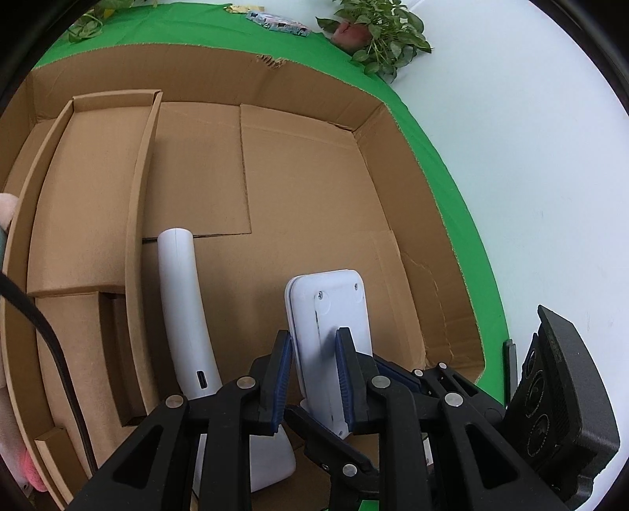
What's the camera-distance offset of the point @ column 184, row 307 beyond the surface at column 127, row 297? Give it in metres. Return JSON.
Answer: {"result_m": 0.034}
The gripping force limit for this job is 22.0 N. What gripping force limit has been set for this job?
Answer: 22.0 N
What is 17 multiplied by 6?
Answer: It is 102
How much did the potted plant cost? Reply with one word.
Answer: Unknown
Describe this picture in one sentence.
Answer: A black gripper reaches over an open cardboard box holding smooth white objects, with a green surface and a leafy potted plant behind it.
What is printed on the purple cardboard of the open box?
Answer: The cardboard is brown, not purple.
